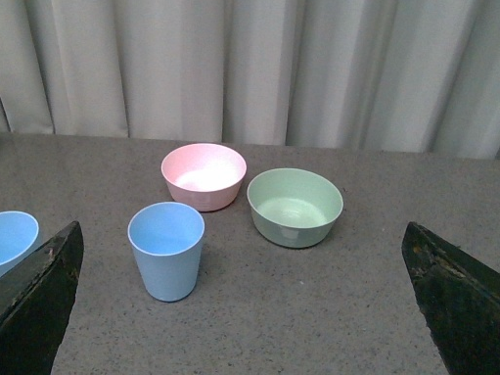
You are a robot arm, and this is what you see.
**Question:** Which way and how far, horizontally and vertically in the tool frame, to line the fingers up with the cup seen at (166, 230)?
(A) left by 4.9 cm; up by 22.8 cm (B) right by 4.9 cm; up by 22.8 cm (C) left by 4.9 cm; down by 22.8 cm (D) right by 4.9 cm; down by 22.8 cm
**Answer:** C

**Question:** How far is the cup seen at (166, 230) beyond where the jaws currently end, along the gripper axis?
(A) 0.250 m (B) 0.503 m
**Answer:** A

